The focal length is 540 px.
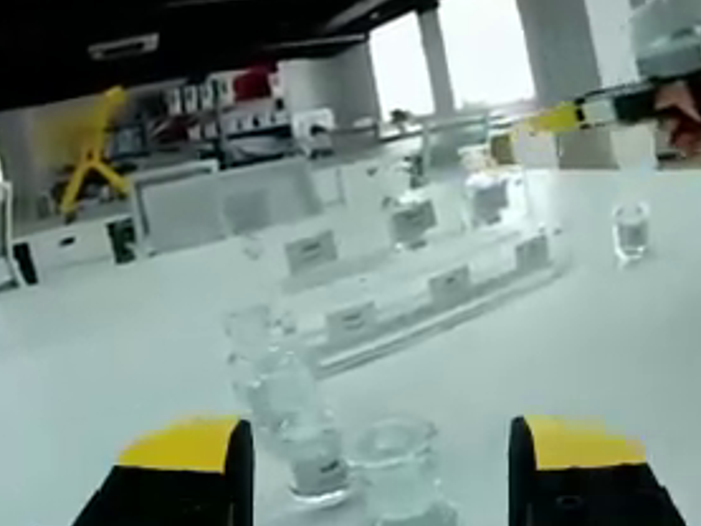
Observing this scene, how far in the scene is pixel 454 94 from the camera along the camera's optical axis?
5.29 meters

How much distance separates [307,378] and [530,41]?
5017 millimetres

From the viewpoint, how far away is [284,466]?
344mm

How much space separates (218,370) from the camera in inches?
20.60

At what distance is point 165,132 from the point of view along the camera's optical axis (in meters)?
4.74

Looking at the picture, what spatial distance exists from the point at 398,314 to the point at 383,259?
6.6 cm

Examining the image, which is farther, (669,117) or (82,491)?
(669,117)

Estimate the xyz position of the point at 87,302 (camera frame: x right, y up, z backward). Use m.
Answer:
(-0.469, -0.087, -0.880)

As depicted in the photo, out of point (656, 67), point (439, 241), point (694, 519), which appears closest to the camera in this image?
point (694, 519)

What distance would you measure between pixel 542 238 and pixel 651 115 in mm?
198

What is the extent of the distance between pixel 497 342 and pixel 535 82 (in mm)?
4789

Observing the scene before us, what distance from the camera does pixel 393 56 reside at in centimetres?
535.2

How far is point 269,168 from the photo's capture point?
1.36 m

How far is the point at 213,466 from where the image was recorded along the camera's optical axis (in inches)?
3.67

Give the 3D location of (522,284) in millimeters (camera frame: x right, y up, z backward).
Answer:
(188, -28, -569)

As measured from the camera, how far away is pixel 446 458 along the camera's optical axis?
0.32 m

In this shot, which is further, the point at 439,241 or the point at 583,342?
the point at 439,241

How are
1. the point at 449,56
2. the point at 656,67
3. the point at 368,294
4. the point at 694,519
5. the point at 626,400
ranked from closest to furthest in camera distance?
1. the point at 694,519
2. the point at 626,400
3. the point at 656,67
4. the point at 368,294
5. the point at 449,56

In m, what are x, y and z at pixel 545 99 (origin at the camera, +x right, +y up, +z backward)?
(1.825, 1.482, -4.594)

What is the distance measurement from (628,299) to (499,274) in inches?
5.57

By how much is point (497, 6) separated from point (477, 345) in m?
5.18

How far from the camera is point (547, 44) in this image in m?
4.32

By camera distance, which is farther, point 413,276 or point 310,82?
point 310,82
